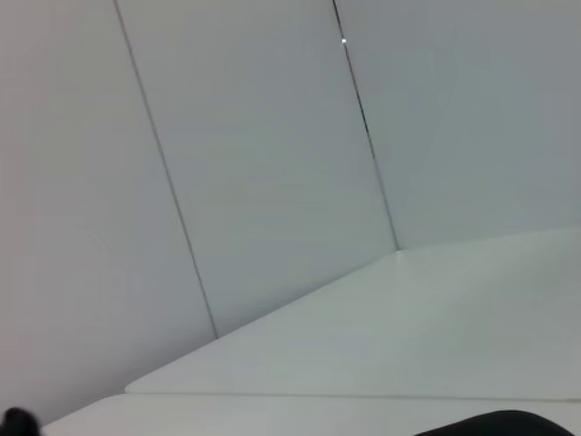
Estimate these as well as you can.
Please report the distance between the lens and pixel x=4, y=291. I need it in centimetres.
Its depth is about 88.9 centimetres.
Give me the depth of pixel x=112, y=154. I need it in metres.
Somewhere near 0.986 metres.
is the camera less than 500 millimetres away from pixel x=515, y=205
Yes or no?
No.
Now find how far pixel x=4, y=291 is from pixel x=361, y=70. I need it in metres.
approx 0.650 metres
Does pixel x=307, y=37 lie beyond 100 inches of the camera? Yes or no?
No.
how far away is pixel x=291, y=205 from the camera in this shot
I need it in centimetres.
116.9 centimetres or so.
